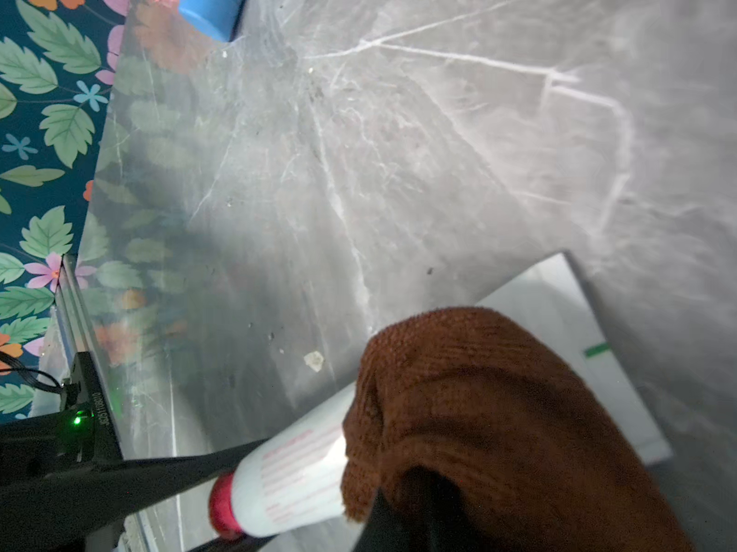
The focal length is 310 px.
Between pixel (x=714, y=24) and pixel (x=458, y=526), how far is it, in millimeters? 116 mm
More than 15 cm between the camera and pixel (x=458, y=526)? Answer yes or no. no
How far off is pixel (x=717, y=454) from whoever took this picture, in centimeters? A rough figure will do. 6 cm
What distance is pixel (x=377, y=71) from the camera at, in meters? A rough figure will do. 0.12 m
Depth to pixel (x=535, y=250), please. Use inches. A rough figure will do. 3 in
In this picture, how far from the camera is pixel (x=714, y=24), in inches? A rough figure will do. 2 in
